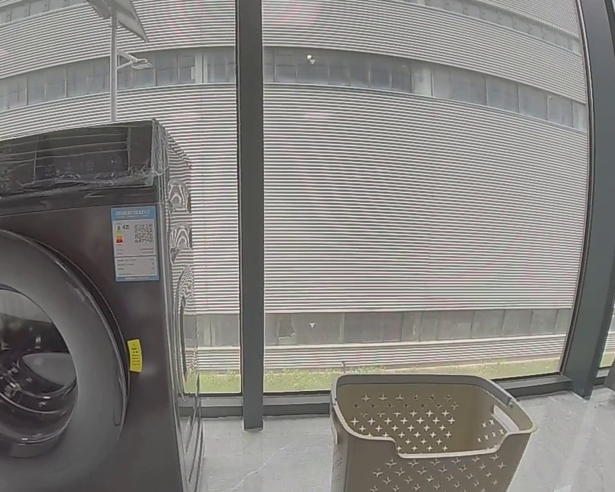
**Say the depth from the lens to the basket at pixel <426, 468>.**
Maybe 20.8 inches.

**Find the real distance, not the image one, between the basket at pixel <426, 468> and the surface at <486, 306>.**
It's about 37.5 inches.

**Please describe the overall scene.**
A dark front-loading washing machine with its round door open stands at the left, and a perforated laundry basket sits on the pale floor to the right. Behind them, tall windows with dark frames look out onto a building clad in ribbed grey panels, with a strip of grass at its base.

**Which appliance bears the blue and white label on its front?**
The dark front-loading washing machine

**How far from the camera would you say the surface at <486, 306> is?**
That's 52.6 inches.

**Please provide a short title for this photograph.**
Washing Machine and Basket by a Window

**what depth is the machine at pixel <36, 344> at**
I'd estimate 19.8 inches.

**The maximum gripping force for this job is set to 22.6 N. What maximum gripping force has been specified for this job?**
22.6 N

